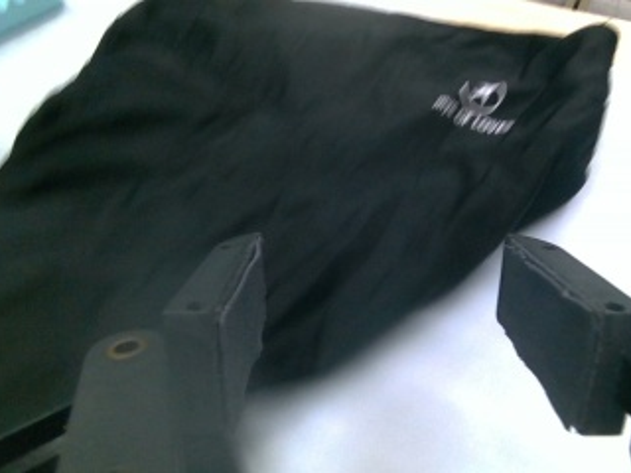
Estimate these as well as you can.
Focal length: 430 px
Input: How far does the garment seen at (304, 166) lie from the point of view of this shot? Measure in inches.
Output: About 8.2 in
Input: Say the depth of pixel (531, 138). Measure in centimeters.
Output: About 18.9 cm
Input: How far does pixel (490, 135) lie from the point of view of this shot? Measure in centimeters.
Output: About 20.8 cm
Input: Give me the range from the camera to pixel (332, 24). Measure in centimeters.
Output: About 27.3 cm
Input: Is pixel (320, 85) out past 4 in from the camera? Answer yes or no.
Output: Yes
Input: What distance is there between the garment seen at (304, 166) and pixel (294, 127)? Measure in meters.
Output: About 0.030 m
